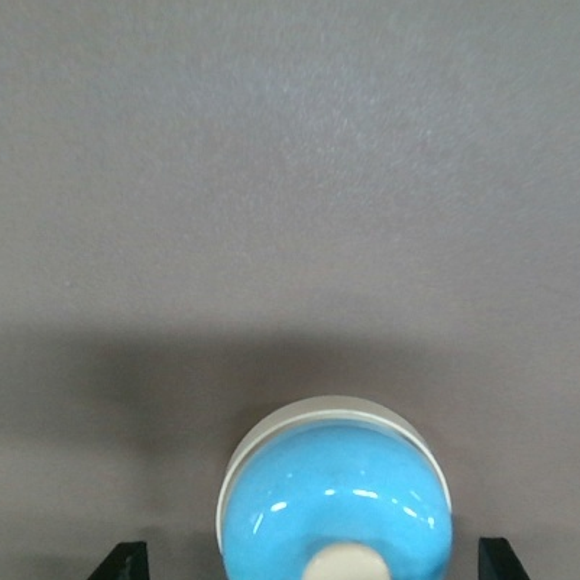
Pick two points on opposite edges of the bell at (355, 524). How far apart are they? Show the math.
Actual span ~ 5.6 cm
Edge pixels: (217, 524), (451, 524)
Span in pixels = 451 - 217 = 234 px
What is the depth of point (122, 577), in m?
0.132
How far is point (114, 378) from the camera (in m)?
0.149
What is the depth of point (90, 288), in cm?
14.4
